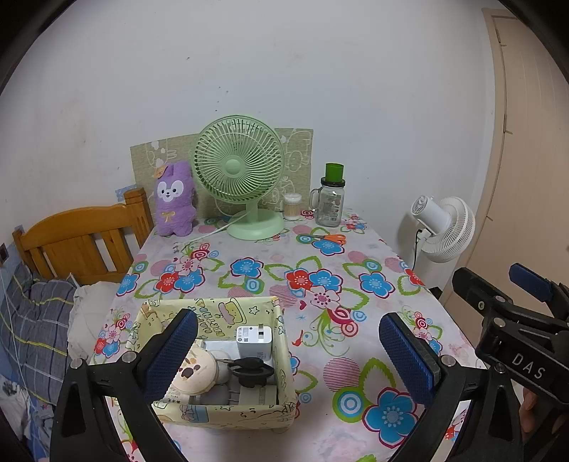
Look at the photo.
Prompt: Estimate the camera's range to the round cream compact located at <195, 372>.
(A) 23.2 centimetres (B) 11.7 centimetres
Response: (A)

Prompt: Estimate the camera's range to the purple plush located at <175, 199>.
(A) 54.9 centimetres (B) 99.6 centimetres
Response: (A)

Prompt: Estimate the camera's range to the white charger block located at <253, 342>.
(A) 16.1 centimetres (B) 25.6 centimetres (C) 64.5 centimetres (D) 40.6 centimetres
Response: (B)

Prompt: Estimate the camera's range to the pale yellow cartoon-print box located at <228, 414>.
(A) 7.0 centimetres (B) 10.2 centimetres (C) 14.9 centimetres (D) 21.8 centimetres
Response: (C)

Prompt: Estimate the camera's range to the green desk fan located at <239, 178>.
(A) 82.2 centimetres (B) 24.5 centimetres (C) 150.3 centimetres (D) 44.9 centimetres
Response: (D)

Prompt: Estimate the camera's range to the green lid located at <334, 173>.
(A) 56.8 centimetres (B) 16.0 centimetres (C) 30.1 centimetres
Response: (A)

